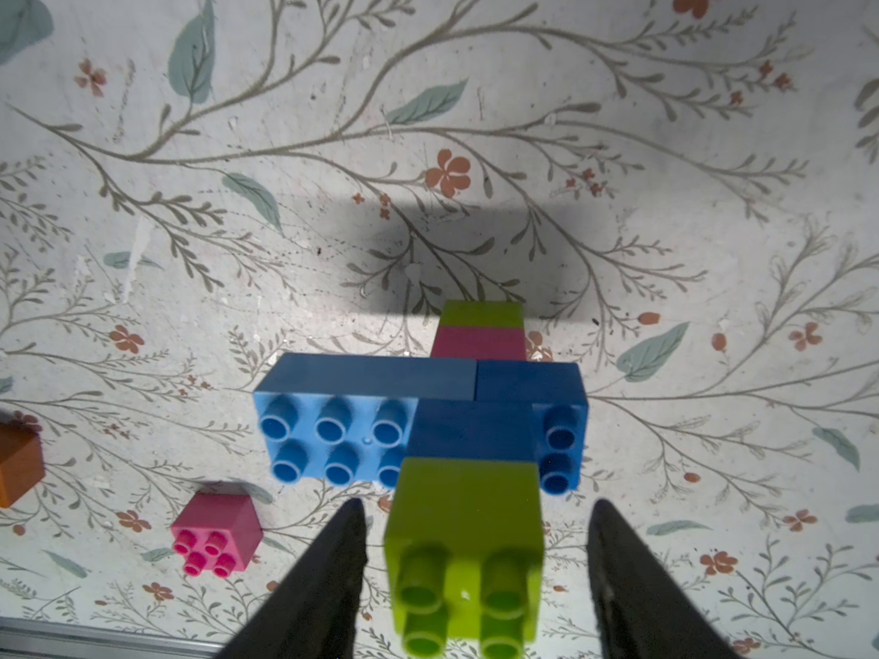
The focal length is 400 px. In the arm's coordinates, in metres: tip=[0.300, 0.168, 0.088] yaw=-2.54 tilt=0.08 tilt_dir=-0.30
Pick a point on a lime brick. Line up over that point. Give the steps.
Lime brick: pixel (465, 519)
Where the gripper would land: (484, 521)
Error right in the picture ~ -0.004 m
Error up in the picture ~ 0.012 m
Picture right, in the arm's axes = (cos(yaw), sin(yaw)) = (cos(-2.54), sin(-2.54)) = (-0.824, -0.566)
Picture up, in the arm's axes = (-sin(yaw), cos(yaw)) = (0.566, -0.824)
Move = error right * picture right + error up * picture up = -0.004 * (-0.824, -0.566) + 0.012 * (0.566, -0.824) = (0.010, -0.008) m
Goal = tip + move = (0.300, 0.168) + (0.010, -0.008) = (0.310, 0.160) m
Length of the move = sqrt(0.010**2 + (-0.008)**2) = 0.013 m
Already lined up (within 0.02 m)? 0.013 < 0.02, so yes
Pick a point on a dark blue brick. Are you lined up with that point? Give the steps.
Dark blue brick: pixel (471, 438)
Where the gripper would land: (484, 521)
Error right in the picture ~ -0.004 m
Error up in the picture ~ 0.014 m
Picture right, in the arm's axes = (cos(yaw), sin(yaw)) = (cos(-2.54), sin(-2.54)) = (-0.824, -0.566)
Picture up, in the arm's axes = (-sin(yaw), cos(yaw)) = (0.566, -0.824)
Move = error right * picture right + error up * picture up = -0.004 * (-0.824, -0.566) + 0.014 * (0.566, -0.824) = (0.011, -0.009) m
Goal = tip + move = (0.300, 0.168) + (0.011, -0.009) = (0.311, 0.159) m
Length of the move = sqrt(0.011**2 + (-0.009)**2) = 0.014 m
Lined up (within 0.02 m)? 0.014 < 0.02, so yes
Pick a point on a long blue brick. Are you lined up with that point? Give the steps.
Long blue brick: pixel (334, 432)
Where the gripper would land: (484, 521)
Error right in the picture ~ -0.045 m
Error up in the picture ~ 0.004 m
Picture right, in the arm's axes = (cos(yaw), sin(yaw)) = (cos(-2.54), sin(-2.54)) = (-0.824, -0.566)
Picture up, in the arm's axes = (-sin(yaw), cos(yaw)) = (0.566, -0.824)
Move = error right * picture right + error up * picture up = -0.045 * (-0.824, -0.566) + 0.004 * (0.566, -0.824) = (0.039, 0.022) m
Goal = tip + move = (0.300, 0.168) + (0.039, 0.022) = (0.339, 0.190) m
Length of the move = sqrt(0.039**2 + 0.022**2) = 0.045 m
Lined up (within 0.02 m)? 0.045 >= 0.02, so no
